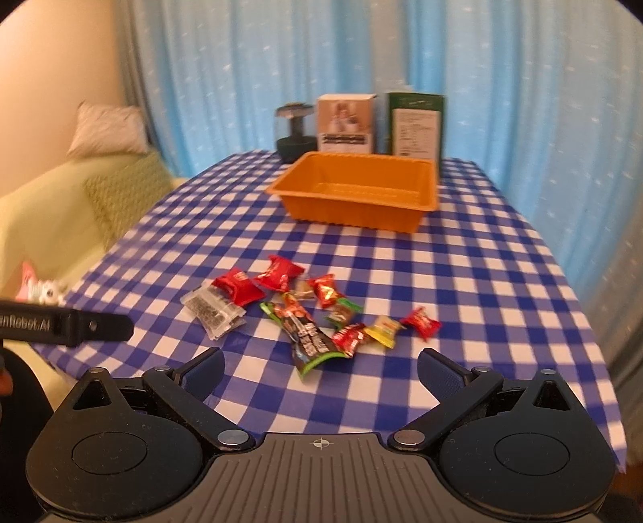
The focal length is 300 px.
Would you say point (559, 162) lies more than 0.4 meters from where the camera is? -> Yep.
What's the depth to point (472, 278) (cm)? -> I'd say 36.5 centimeters.
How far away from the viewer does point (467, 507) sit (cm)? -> Estimated at 3.5 centimeters.
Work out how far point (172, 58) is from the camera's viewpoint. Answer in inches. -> It's roughly 40.1 inches from the lens.
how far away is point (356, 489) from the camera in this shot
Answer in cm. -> 4.3 centimeters from the camera.
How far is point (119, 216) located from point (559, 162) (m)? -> Looks like 1.694 meters.
